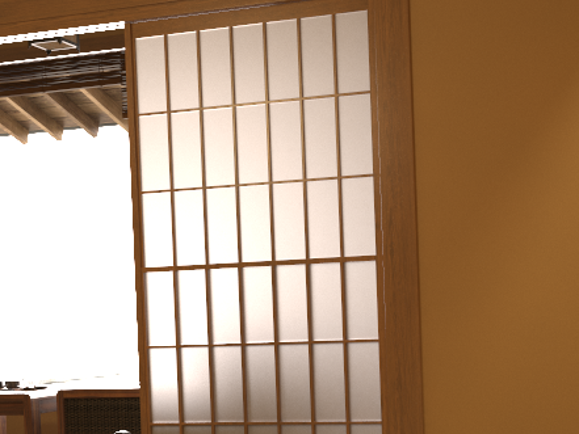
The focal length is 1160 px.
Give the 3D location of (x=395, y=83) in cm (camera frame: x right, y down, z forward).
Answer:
(37, -46, 414)

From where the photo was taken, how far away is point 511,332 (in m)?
3.94

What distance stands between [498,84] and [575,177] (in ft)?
1.37

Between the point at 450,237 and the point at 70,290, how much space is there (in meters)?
9.93

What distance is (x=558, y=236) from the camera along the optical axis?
3.91 metres

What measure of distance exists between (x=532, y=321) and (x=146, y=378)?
1.49 m

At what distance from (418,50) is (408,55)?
0.04m

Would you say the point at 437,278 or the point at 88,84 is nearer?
the point at 437,278

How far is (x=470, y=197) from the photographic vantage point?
403cm

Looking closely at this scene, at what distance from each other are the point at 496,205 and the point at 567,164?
27 cm

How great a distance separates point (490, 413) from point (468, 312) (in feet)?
1.17

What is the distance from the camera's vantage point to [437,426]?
4006mm

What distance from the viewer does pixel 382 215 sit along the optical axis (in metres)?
4.12

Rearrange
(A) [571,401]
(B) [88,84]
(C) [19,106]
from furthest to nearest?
(C) [19,106]
(B) [88,84]
(A) [571,401]

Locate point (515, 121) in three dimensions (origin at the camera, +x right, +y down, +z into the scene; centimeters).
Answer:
(77, -32, 399)

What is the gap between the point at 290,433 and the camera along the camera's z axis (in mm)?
6603

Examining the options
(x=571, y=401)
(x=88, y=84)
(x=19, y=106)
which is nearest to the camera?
(x=571, y=401)

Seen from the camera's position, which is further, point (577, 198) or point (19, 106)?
point (19, 106)

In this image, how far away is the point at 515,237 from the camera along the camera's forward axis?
3.96m

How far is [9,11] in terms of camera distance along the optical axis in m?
4.70

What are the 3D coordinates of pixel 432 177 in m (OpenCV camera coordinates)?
(0.50, -0.14, 4.08)

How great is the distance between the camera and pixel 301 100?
4.30 m
